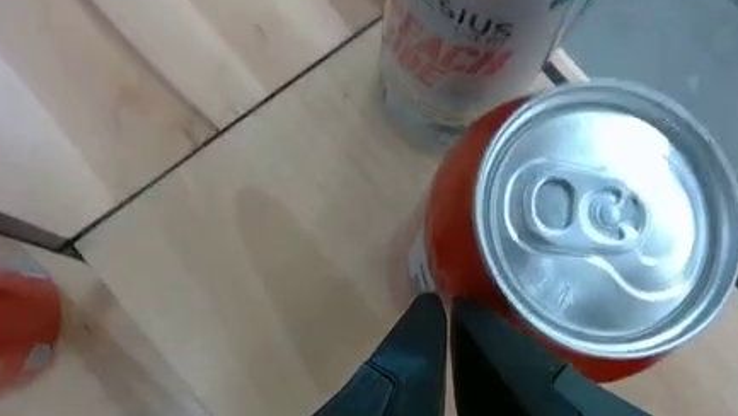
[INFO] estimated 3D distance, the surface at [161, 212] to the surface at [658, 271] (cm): 17.8
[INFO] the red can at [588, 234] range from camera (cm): 12.0
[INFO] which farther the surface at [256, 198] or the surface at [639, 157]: surface at [256, 198]
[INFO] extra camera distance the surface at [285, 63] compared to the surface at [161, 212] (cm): 6.5
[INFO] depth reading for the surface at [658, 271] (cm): 12.1
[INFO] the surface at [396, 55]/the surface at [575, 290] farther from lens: surface at [396, 55]
